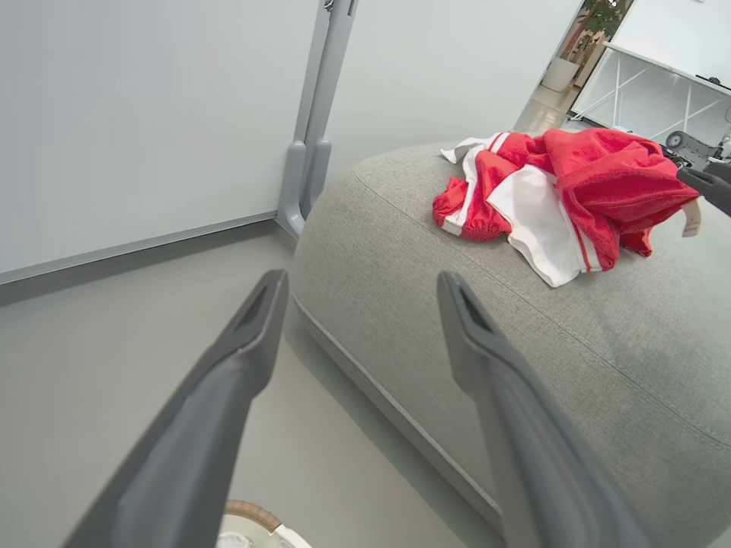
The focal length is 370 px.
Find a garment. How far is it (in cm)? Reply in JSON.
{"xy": [570, 191], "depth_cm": 34.2}
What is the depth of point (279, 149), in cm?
70.9
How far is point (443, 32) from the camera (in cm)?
81.6
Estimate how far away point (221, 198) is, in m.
0.685
